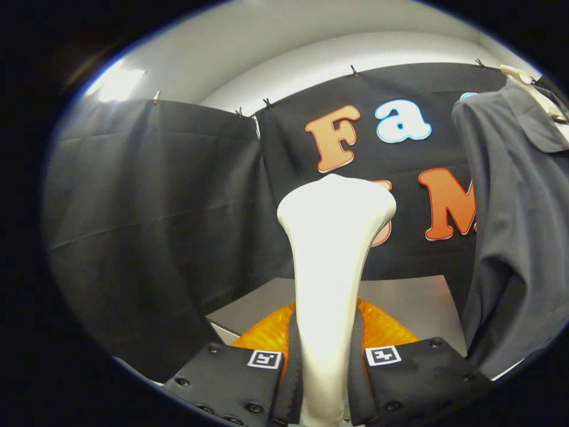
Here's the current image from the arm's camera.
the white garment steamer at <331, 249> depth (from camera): 11.4 cm
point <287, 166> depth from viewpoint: 107.7 cm
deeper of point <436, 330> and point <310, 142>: point <310, 142>
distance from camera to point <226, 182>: 88.2 cm
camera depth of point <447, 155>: 52.4 cm
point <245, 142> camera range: 104.6 cm
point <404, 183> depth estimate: 66.2 cm
